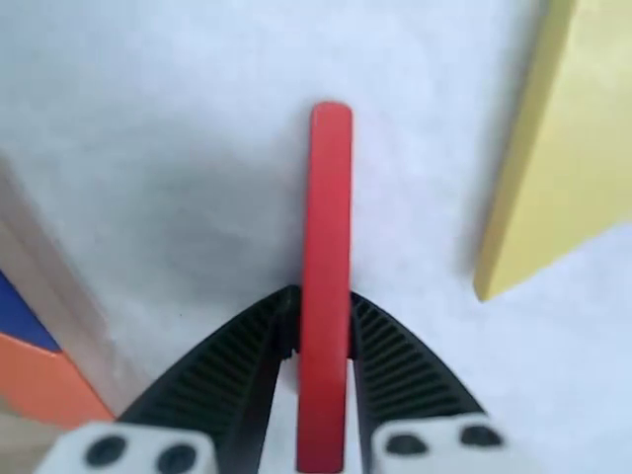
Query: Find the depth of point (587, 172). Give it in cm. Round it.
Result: approximately 10 cm
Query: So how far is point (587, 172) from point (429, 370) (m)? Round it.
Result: approximately 0.05 m
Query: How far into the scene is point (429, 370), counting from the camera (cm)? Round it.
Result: approximately 9 cm
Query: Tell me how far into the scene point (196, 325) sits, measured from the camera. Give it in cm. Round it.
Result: approximately 13 cm
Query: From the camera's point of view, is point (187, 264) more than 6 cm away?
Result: yes
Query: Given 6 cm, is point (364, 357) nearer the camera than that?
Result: no
